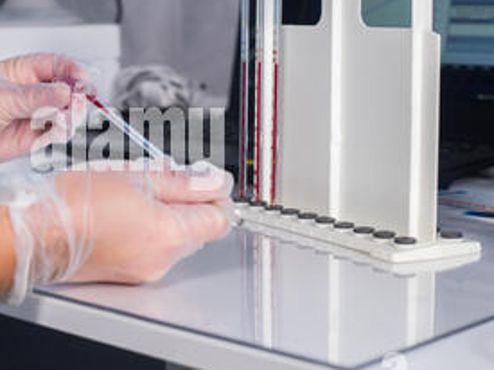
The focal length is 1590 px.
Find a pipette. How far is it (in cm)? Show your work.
Pixel: (128, 130)
Opposite edges: (87, 94), (167, 158)
Size in pixels = √((167 − 87)² + (158 − 94)²) = 102 px
True size ≈ 7.0 cm
Distance from the camera = focal length × true size ÷ size in pixels = 1590 × 7.0 ÷ 102 = 109.1 cm
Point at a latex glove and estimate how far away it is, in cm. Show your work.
Pixel: (108, 221)
Opposite edges: (15, 232), (229, 209)
Size in pixels = √((229 − 15)² + (232 − 209)²) = 215 px
True size ≈ 13.1 cm
Distance from the camera = focal length × true size ÷ size in pixels = 1590 × 13.1 ÷ 215 = 96.9 cm
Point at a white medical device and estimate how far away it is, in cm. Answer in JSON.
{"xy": [342, 108], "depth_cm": 106.2}
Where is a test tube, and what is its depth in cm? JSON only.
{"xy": [245, 83], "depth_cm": 113.8}
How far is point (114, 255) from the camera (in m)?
0.968
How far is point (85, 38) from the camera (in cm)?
147.8
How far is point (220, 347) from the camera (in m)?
0.885
